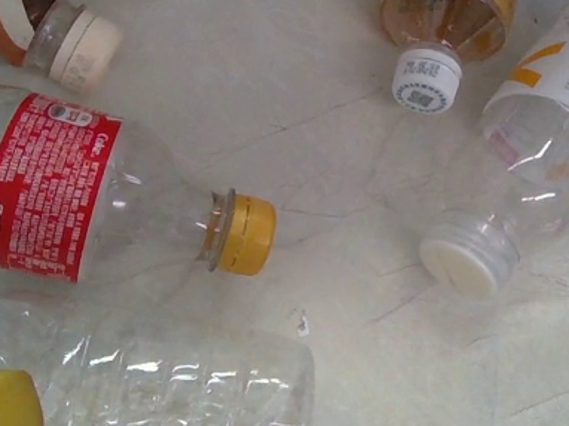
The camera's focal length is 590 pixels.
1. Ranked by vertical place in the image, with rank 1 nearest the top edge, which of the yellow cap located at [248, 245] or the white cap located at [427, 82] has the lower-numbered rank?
the white cap
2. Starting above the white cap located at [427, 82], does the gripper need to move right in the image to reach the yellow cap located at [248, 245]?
no
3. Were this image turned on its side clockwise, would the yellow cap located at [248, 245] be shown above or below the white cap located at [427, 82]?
above
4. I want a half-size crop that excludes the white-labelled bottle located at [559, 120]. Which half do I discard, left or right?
right
